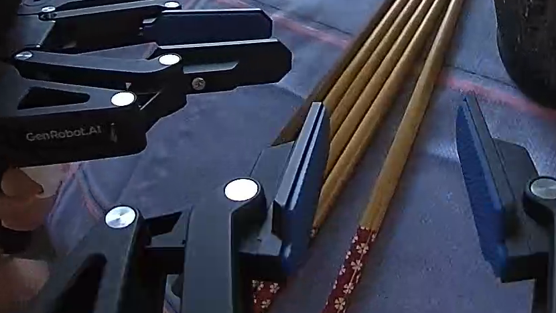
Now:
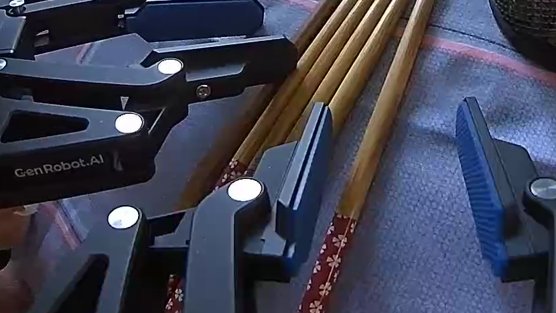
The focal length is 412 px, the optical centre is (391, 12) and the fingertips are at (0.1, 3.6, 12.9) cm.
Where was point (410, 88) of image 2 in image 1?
[425, 121]
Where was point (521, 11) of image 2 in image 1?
[523, 53]
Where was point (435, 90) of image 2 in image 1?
[447, 123]
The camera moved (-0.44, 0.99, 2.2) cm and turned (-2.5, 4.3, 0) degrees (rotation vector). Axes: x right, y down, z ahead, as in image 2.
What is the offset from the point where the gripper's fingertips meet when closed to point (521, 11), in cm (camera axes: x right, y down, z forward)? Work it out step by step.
Same point in image 1: (523, 53)
Lens distortion: small
With the camera's turn undone = (523, 53) rotated by (2.5, -4.3, 0) degrees = (489, 34)
Parallax in x = 489 - 521 = -32 px
Pixels from centre = 489 - 391 = 98 px
Depth = (focal length * move right - pixels from centre * move ahead) / parallax = (412 * (-0.44) - 98 * 2.2) / (-32) = (-181.28 - 215.6) / (-32) = -396.88 / (-32) = 12.4 cm
Right of the camera ~ 4.1 cm
Down from the camera ~ 0.0 cm
From the fingertips = (right, down, depth) - fingertips = (4.1, 0.0, 12.4) - (0.1, 3.6, 12.9) = (4.0, -3.6, -0.5) cm
Would closing now pinch that exact spot? no
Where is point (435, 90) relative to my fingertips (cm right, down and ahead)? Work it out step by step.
Same point in image 1: (447, 123)
Lens distortion: too large to triangulate
Depth by eye ~ 13.4 cm
Right of the camera = (x - centre x) * depth / focal length = (435 - 391) * 13.4 / 412 = 1.4 cm
Down from the camera = (y - centre y) * depth / focal length = (90 - 12) * 13.4 / 412 = 2.5 cm
From the fingertips = (right, down, depth) - fingertips = (1.4, 2.5, 13.4) - (0.1, 3.6, 12.9) = (1.3, -1.1, 0.5) cm
Would closing now pinch that exact spot? maybe
